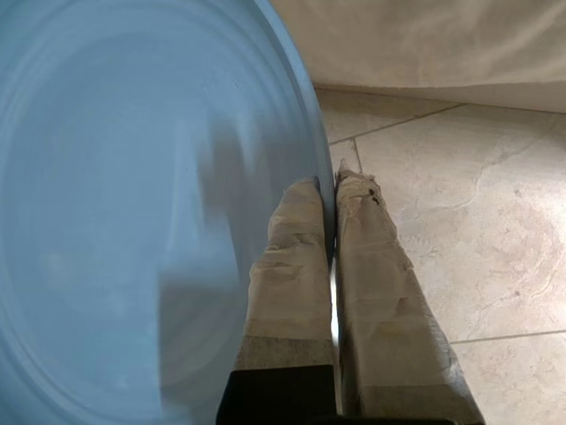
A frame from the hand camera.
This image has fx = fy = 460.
<question>Find which of the point at (481,171) and the point at (64,331) lies farther from the camera. Reply in plain English.</question>
<answer>The point at (481,171) is deeper.</answer>
<question>please estimate depth for the point at (93,195)
I need it in centimetres. Reply in plain English.</question>
<answer>It's about 19.6 cm away.</answer>
<question>What's the camera depth reading for the point at (51,286) (centimetres)? Reply in plain English.</question>
<answer>20.2 cm.</answer>
<question>Depth to the point at (86,388), please. I need it in centimetres. Reply in plain English.</question>
<answer>Its depth is about 19.4 cm.</answer>
<question>In this picture, how far from the camera is the point at (153,201) (centimetres)? Reply in plain English.</question>
<answer>Depth: 18.7 cm.</answer>
